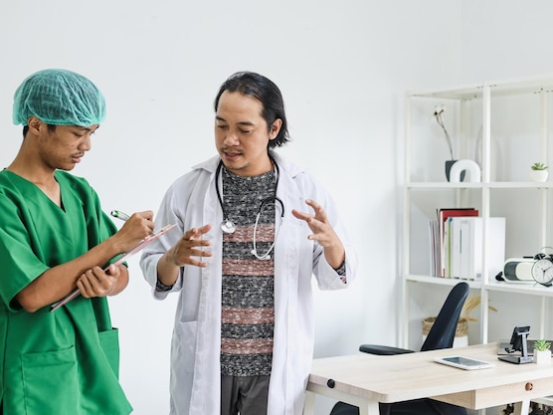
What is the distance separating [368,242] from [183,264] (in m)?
2.05

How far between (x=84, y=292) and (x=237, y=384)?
715 millimetres

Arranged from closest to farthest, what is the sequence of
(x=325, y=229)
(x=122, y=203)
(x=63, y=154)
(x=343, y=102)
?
1. (x=63, y=154)
2. (x=325, y=229)
3. (x=122, y=203)
4. (x=343, y=102)

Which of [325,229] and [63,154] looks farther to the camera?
[325,229]

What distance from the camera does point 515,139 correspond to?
407 centimetres

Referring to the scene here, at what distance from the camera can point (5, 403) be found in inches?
67.9

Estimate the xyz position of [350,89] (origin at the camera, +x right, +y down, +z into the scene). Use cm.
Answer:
(35, -56, 396)

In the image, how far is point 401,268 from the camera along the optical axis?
419cm

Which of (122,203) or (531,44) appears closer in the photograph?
(122,203)

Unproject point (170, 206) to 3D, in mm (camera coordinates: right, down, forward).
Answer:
(-302, -3, 2405)

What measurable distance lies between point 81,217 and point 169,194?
52 cm

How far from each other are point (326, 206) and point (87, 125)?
85 centimetres

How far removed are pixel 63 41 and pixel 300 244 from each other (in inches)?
51.7

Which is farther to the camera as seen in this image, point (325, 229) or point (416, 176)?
point (416, 176)

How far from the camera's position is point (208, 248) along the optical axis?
2.35 m

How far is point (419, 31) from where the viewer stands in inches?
165

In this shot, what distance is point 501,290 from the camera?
12.1 ft

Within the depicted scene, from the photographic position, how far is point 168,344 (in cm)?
340

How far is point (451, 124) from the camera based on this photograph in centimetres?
435

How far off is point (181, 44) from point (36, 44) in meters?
0.61

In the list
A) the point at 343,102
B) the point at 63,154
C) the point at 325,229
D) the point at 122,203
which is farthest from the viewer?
the point at 343,102

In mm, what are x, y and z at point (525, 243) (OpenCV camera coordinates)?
(1192, 171, 4027)

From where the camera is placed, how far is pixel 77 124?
71.3 inches
